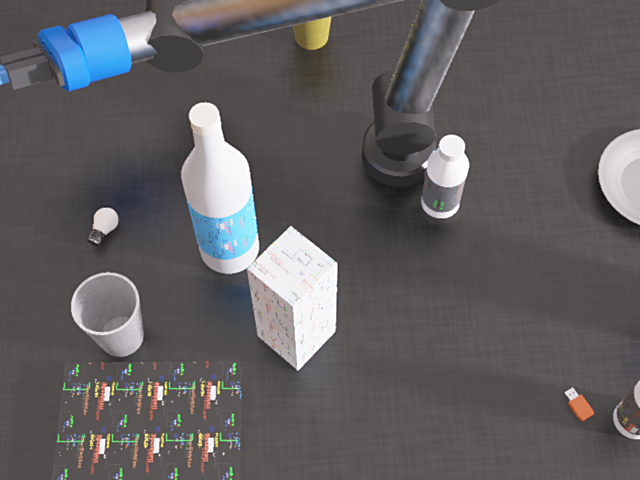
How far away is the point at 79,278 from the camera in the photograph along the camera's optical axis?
1.25 m

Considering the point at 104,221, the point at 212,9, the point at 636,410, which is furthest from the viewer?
the point at 104,221

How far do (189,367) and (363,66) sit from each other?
509 mm

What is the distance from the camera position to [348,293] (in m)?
1.24

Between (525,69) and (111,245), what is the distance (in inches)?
24.70

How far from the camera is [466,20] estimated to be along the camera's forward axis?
1.04 metres

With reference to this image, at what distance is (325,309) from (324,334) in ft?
0.24

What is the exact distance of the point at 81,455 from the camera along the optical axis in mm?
1122

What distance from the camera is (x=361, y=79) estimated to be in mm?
1388

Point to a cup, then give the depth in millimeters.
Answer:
[109, 312], 1205 millimeters

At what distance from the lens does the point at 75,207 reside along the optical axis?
51.02 inches

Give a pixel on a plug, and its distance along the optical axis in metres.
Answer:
(579,405), 1.163 metres

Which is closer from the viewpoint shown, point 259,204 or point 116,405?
point 116,405

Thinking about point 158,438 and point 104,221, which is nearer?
point 158,438

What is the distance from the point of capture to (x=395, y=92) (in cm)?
117.3

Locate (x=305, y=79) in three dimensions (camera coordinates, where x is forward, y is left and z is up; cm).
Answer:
(138.8, 2.1, 22.7)

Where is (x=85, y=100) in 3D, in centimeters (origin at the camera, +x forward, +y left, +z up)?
(137.3, 32.8, 19.5)

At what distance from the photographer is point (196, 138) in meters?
1.02

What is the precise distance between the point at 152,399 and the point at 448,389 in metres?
0.35
